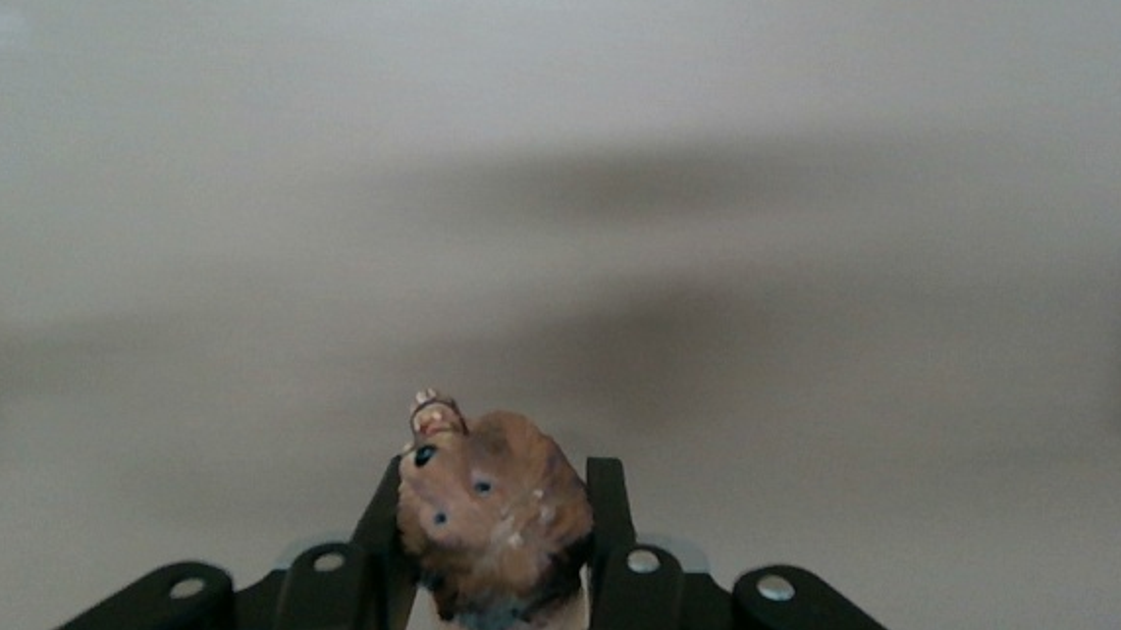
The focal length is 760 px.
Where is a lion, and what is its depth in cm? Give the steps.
Pixel: (491, 521)
Endpoints: (401, 533), (591, 533)
Apparent size = 591 − 401 = 190 px
Actual size ≈ 3.3 cm
Depth = focal length × actual size / apparent size = 760 × 3.3 / 190 = 13.2 cm
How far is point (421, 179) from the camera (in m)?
0.313
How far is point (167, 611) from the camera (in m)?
0.103
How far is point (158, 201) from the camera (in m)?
0.320
